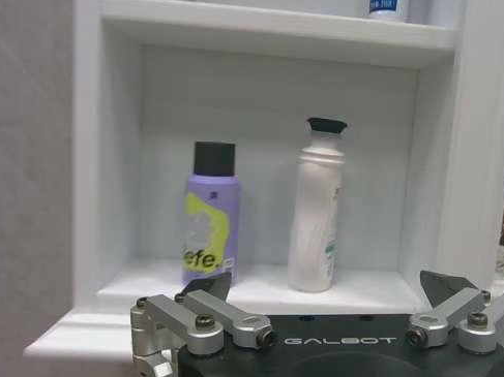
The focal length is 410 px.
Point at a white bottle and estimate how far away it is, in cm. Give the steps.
Pixel: (317, 208)
Opposite edges: (308, 292), (324, 119)
Apparent size = √((324 − 308)² + (292 − 119)²) = 174 px
True size ≈ 14.6 cm
Distance from the camera = focal length × true size / apparent size = 410 × 14.6 / 174 = 34.4 cm
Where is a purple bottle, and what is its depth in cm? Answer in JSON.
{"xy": [212, 212], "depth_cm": 32.7}
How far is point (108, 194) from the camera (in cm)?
32.8
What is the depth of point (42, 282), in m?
0.411
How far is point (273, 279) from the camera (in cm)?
37.7
